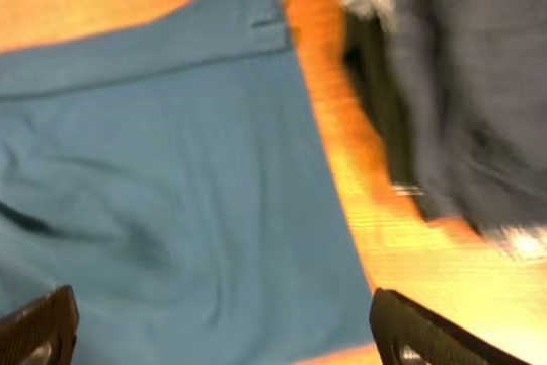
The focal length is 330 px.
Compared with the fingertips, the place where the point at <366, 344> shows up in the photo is lower.
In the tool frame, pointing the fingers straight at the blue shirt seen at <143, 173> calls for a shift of 0.103 m to the left and 0.078 m down.
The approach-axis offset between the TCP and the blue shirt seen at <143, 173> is 0.275 m.
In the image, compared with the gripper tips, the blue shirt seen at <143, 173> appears higher.
